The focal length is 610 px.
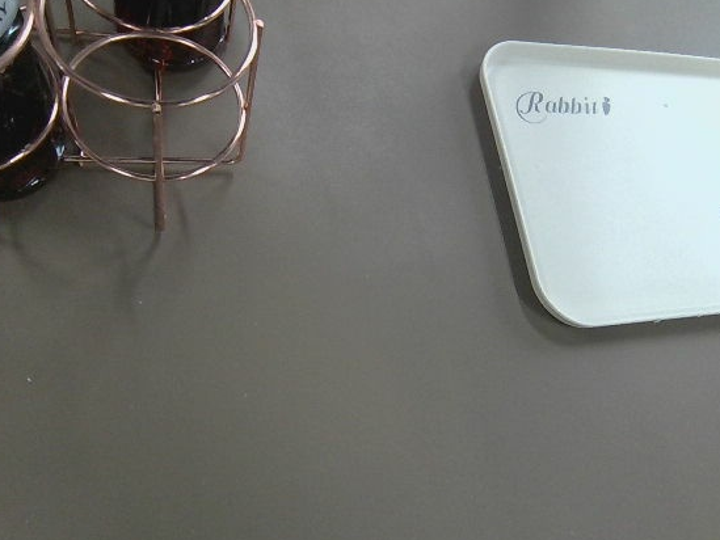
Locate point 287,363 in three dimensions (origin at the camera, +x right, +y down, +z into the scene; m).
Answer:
(-0.040, 0.052, 0.338)

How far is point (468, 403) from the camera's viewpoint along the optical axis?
14.13 inches

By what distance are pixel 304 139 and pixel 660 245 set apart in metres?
0.267

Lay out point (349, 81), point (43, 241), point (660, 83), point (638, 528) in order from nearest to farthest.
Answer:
point (43, 241)
point (638, 528)
point (349, 81)
point (660, 83)

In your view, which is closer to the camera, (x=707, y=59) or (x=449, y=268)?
(x=449, y=268)

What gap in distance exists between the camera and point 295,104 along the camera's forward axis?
1.316ft

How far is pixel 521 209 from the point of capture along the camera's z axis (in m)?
0.406

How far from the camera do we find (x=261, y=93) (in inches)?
15.61

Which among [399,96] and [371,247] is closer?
[371,247]

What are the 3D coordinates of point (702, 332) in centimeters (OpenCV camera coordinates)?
(24.1, 4.4, 42.7)

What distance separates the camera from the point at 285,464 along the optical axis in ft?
1.042

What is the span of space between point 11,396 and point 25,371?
13 mm

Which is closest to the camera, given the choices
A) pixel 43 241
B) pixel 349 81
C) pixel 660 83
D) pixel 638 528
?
pixel 43 241

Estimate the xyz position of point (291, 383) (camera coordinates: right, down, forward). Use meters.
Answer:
(-0.037, 0.062, 0.334)

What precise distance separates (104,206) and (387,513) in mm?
229

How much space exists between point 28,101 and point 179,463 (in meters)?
0.185

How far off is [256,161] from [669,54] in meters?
0.366

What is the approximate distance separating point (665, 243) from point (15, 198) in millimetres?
424

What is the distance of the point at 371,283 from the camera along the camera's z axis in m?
0.370

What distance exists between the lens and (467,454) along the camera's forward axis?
34.7 cm

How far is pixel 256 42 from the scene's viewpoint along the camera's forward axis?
26.5 centimetres

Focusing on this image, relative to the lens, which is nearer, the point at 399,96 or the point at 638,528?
the point at 638,528

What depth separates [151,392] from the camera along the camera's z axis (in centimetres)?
31.2
